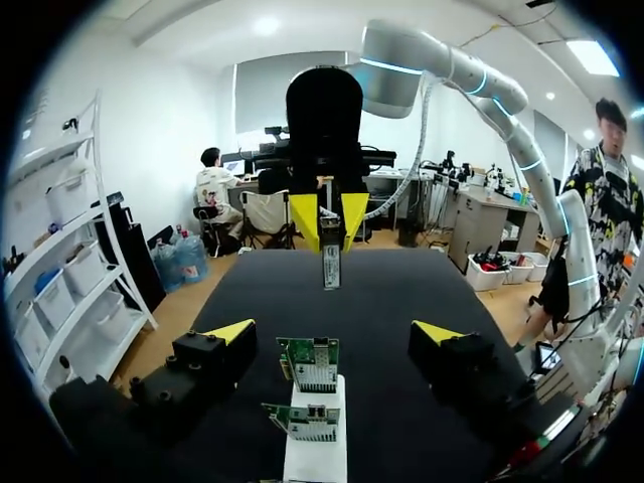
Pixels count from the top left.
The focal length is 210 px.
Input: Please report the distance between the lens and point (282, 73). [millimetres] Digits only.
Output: 2214
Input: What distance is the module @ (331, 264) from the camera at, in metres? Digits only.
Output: 0.152
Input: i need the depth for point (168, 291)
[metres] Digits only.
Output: 1.515
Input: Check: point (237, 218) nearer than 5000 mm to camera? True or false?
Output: true
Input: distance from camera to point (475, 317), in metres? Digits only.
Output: 0.383
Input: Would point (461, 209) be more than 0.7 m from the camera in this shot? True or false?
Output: true
